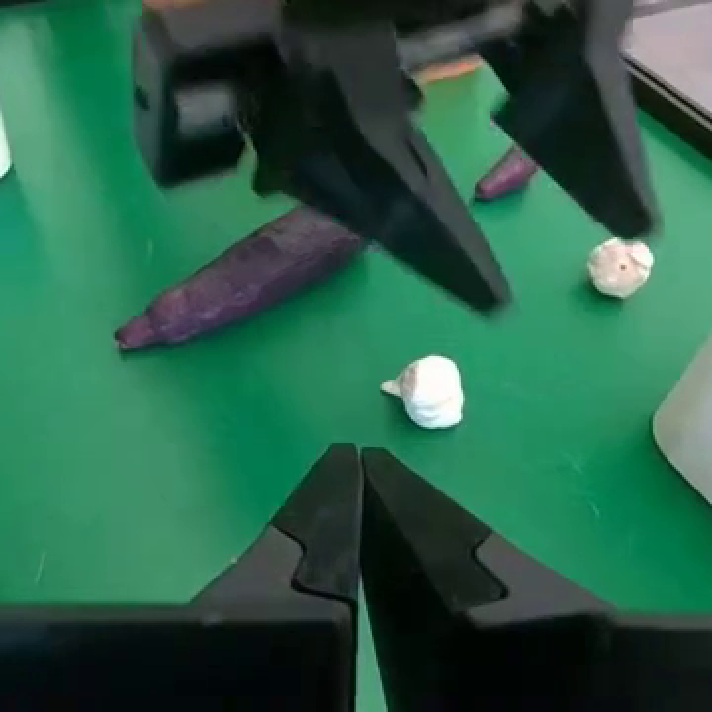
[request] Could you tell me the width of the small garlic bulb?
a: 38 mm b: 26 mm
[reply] a
